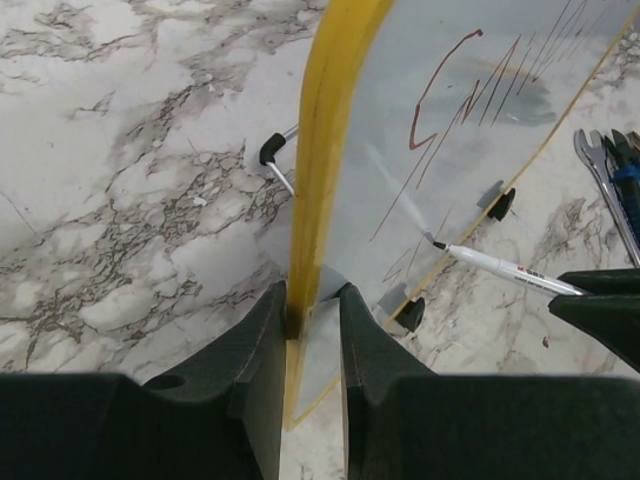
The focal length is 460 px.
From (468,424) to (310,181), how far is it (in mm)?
60

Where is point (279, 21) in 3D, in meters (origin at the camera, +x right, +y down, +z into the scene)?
(-0.033, -0.176, 0.369)

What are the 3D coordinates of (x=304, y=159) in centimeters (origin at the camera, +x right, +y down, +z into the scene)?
(-0.3, -1.4, 8.2)

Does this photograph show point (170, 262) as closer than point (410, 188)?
No

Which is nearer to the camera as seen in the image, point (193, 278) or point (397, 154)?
point (397, 154)

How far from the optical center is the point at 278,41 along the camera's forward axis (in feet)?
1.195

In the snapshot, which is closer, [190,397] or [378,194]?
[190,397]

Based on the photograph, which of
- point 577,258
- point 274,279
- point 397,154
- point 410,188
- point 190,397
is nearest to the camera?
point 190,397

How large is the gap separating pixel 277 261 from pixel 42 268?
13.9cm

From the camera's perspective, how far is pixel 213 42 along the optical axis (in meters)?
0.341

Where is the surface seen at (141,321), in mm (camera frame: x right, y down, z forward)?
(-106, 49, 277)

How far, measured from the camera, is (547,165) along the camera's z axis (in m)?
0.462

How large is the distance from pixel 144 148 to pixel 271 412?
250 millimetres

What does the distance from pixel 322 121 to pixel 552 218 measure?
0.437 metres

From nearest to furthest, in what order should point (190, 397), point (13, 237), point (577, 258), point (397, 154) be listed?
point (190, 397)
point (397, 154)
point (13, 237)
point (577, 258)

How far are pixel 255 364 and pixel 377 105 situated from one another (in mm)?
52

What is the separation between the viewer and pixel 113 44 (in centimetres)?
31.1

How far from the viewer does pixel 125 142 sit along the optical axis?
29.8cm

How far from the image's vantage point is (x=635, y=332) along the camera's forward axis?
0.736 ft

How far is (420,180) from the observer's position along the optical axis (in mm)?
140

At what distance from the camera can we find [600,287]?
9.30 inches

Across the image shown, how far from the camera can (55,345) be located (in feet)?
0.844
